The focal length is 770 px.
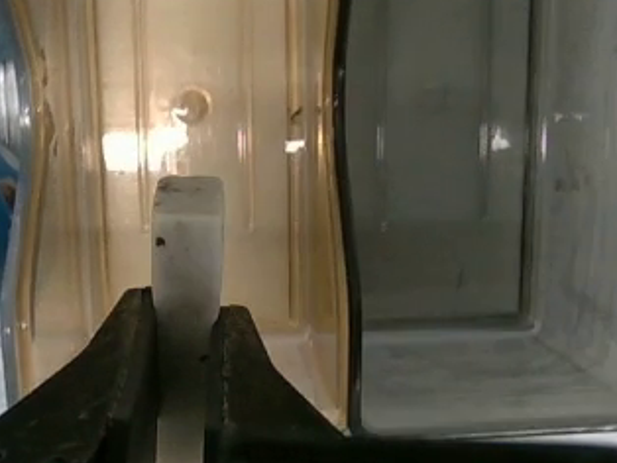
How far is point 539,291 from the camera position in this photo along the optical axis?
0.25 meters

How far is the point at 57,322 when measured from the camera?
20.5 cm

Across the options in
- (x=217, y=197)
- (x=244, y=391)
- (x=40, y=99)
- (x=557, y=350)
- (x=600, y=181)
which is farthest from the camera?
(x=557, y=350)

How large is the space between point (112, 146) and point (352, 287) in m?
0.10

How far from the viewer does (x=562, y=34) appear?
0.24 metres

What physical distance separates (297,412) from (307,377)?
0.15 meters

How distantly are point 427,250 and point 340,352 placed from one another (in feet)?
0.25

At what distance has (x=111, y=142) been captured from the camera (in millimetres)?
234

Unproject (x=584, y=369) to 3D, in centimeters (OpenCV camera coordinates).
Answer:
(7.7, 3.9, 22.6)

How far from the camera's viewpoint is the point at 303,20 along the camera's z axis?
9.27 inches

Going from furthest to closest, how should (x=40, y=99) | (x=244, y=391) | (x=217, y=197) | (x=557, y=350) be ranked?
(x=557, y=350) → (x=40, y=99) → (x=217, y=197) → (x=244, y=391)

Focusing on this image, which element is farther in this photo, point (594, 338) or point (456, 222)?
point (456, 222)

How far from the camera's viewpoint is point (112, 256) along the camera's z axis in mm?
242

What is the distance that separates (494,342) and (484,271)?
0.074 feet

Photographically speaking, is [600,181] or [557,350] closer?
[600,181]

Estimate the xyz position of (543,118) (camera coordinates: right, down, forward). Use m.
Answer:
(0.071, -0.035, 0.246)

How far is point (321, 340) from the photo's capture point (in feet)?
0.71

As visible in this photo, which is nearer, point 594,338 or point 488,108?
point 594,338

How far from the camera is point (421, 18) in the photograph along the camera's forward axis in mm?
237

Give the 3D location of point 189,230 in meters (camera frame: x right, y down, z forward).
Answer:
(-0.021, 0.000, 0.136)

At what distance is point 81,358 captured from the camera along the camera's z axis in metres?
0.11

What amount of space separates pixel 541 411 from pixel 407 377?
0.04 meters
